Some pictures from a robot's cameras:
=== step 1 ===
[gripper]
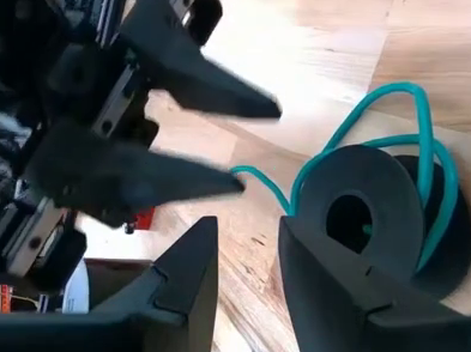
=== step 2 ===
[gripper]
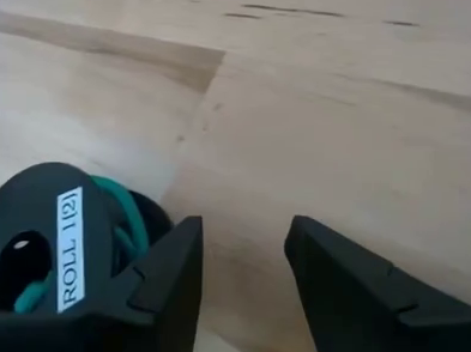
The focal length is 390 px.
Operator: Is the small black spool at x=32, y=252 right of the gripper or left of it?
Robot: left
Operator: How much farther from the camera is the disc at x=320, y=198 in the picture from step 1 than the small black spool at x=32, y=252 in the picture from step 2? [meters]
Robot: 0.070
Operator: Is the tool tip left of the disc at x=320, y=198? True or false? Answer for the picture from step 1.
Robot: True.
